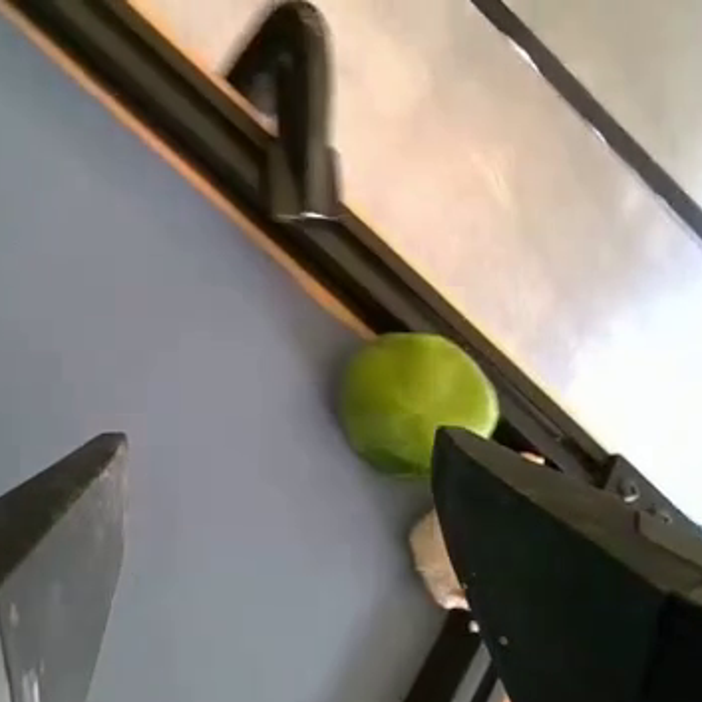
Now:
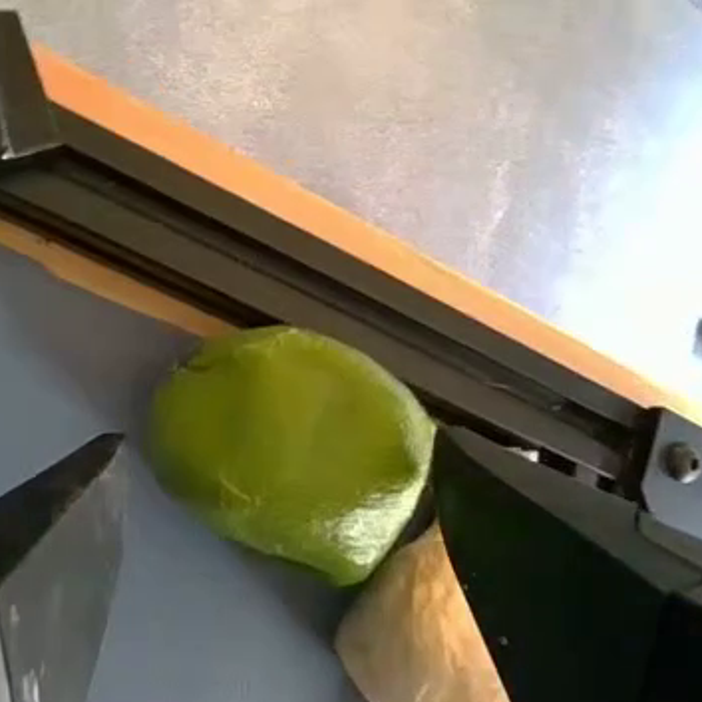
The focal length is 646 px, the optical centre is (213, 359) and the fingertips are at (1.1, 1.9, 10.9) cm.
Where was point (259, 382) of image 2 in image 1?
[420, 357]
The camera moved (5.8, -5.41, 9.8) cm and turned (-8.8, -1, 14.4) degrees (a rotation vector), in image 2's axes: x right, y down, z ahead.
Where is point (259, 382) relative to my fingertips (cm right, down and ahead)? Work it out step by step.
Match in image 1: (420, 357)
Lens distortion: small
With the camera's turn undone = (420, 357) rotated by (8.8, 1, -14.4) degrees = (417, 203)
Shift in y = 203 − 382 = -179 px
Pixels from centre = 203 − 359 = -156 px
Depth = (focal length × move down − pixels from centre × move ahead) ÷ shift = (646 × (-5.41) − (-156) × 9.8) ÷ (-179) = (-3494.86 − (-1528.8)) ÷ (-179) = -1966.06 ÷ (-179) = 11.0 cm
Right of the camera = (x − centre x) × depth ÷ focal length = (259 − 213) × 11.0 ÷ 646 = 0.8 cm
Down from the camera = (y − centre y) × depth ÷ focal length = (382 − 359) × 11.0 ÷ 646 = 0.4 cm
Offset = (right, down, depth) − fingertips = (0.8, 0.4, 11.0) − (1.1, 1.9, 10.9) = (-0.3, -1.5, 0.1) cm
Between the fingers? maybe
